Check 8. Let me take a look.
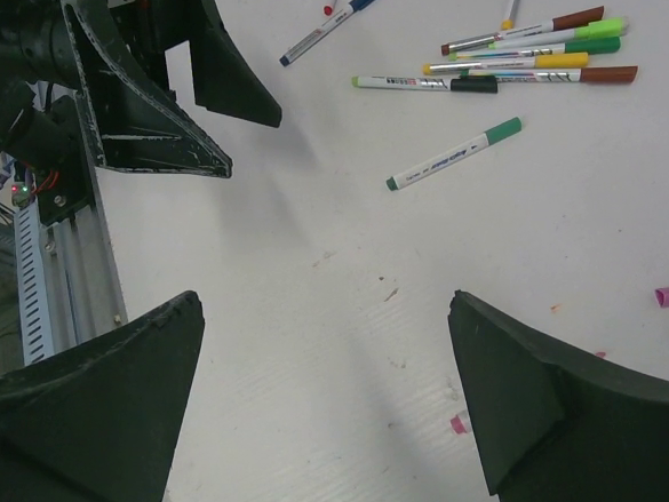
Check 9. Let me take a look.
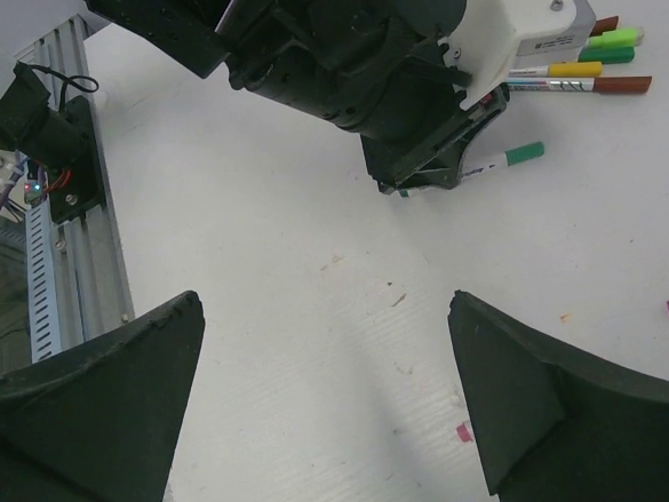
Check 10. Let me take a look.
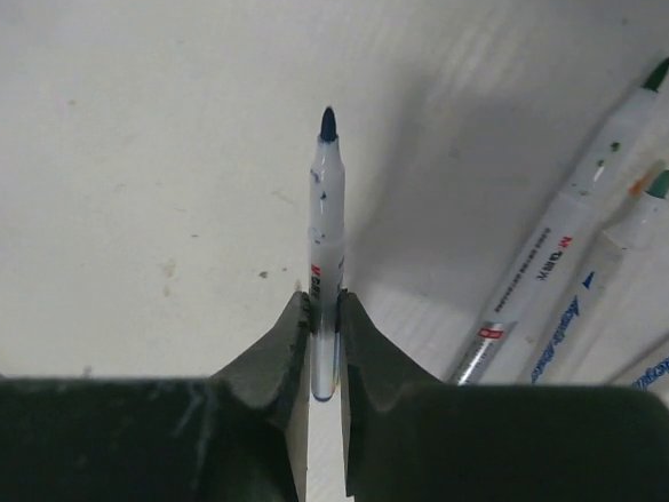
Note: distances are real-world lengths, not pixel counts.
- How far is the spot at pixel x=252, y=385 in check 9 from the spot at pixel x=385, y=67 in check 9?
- approximately 10.6 in
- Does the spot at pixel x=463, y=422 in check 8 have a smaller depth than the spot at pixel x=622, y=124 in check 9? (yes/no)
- yes
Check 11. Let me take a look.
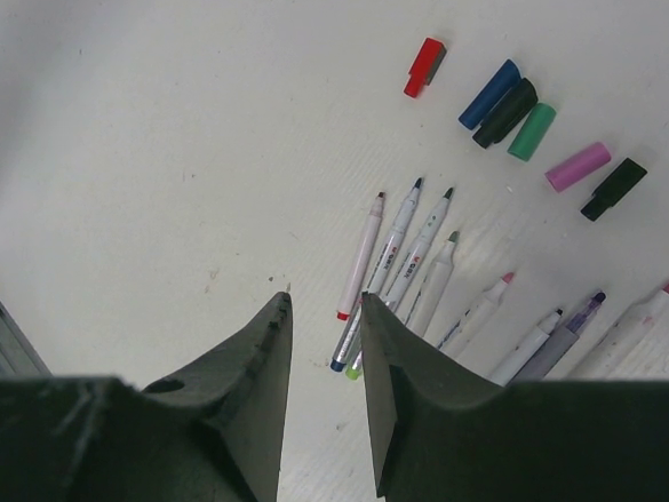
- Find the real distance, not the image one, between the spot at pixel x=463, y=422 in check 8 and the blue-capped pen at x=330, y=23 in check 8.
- approximately 16.8 in
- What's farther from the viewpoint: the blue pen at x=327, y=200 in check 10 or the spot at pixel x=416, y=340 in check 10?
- the spot at pixel x=416, y=340 in check 10
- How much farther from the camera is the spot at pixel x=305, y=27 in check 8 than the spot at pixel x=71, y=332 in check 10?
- 9.7 in
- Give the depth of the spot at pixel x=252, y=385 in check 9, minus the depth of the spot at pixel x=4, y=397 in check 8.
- 11.9 in
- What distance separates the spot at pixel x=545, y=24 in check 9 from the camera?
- approximately 8.5 in
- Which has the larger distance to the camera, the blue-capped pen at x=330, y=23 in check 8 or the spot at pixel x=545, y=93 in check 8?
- the blue-capped pen at x=330, y=23 in check 8
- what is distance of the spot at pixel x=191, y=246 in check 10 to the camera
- approximately 7.6 in
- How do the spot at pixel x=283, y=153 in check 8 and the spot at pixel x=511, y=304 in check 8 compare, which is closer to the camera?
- the spot at pixel x=511, y=304 in check 8
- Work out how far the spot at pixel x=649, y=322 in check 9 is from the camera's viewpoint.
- approximately 11.7 in
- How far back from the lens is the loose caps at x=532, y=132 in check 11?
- approximately 9.5 in
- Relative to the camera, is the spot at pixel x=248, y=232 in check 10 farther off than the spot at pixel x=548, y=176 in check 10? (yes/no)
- yes
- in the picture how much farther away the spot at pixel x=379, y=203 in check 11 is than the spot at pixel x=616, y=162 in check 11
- approximately 2.1 in
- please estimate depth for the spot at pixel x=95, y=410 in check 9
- approximately 3.2 in
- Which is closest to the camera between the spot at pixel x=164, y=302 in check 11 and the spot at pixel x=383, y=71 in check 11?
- the spot at pixel x=383, y=71 in check 11
